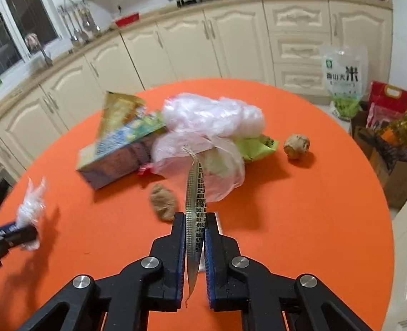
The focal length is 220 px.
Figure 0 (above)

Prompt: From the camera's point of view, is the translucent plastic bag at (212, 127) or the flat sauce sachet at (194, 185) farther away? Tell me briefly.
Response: The translucent plastic bag is more distant.

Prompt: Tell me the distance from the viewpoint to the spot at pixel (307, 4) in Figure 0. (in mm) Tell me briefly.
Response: I'd say 895 millimeters.

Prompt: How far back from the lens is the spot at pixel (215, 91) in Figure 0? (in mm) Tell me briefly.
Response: 341 millimeters from the camera.

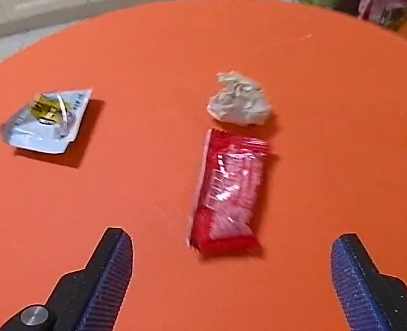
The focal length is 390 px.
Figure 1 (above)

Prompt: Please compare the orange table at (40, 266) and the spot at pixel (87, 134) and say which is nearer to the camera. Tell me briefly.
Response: The orange table at (40, 266) is the nearer one.

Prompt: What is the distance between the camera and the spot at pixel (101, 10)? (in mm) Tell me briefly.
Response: Maybe 1526 millimeters.

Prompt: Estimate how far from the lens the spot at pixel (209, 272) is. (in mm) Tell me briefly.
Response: The spot at pixel (209, 272) sits about 197 millimeters away.

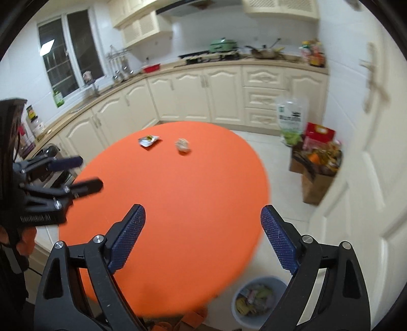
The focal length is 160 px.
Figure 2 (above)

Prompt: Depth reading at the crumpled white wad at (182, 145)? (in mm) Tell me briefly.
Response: That's 381 millimeters.

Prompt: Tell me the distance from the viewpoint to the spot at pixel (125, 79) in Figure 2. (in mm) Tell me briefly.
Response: I'd estimate 1863 millimeters.

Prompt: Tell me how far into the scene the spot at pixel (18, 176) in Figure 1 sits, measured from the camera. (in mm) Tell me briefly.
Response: It's roughly 248 millimeters from the lens.

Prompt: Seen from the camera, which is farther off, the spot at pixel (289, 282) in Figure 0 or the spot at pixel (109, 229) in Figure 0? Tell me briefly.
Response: The spot at pixel (109, 229) in Figure 0 is the more distant one.

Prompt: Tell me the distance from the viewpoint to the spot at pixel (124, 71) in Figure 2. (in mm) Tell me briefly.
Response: 1853 millimeters.

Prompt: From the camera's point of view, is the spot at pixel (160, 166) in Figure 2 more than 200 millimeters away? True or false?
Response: True

